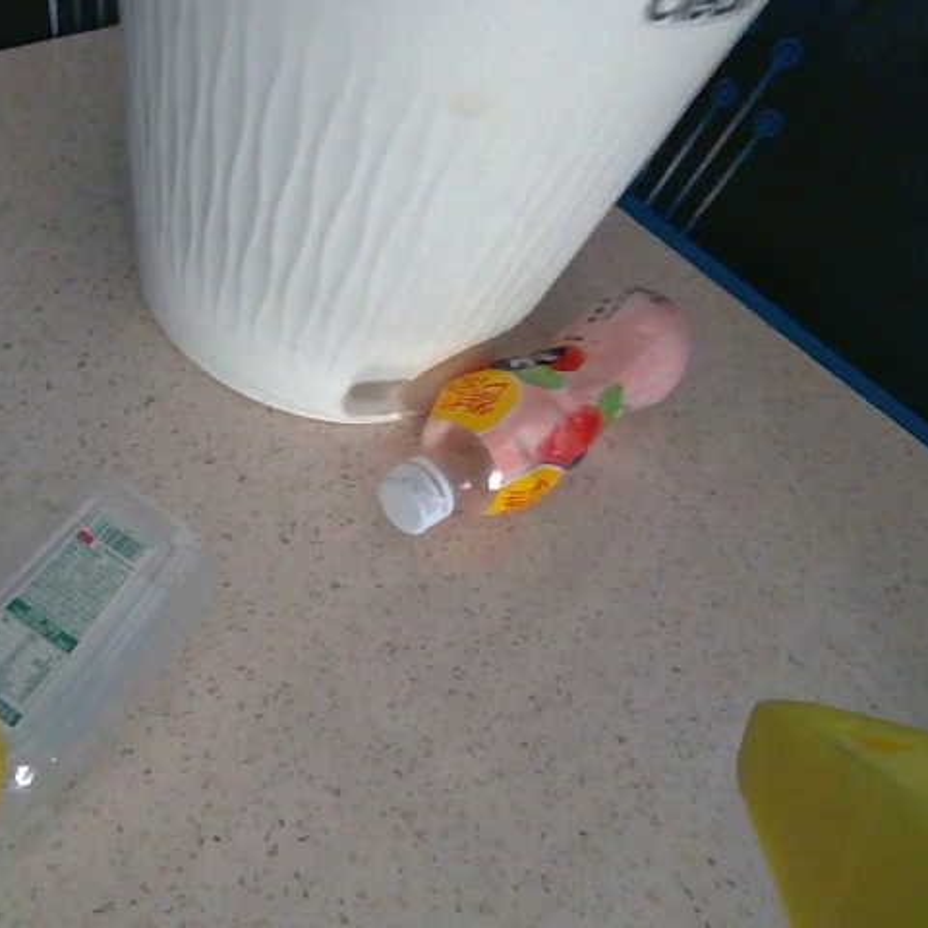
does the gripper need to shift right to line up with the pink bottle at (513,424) Yep.
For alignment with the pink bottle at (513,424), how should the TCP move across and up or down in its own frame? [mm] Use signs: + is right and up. (64, -64)
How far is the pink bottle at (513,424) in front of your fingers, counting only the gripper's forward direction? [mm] 240
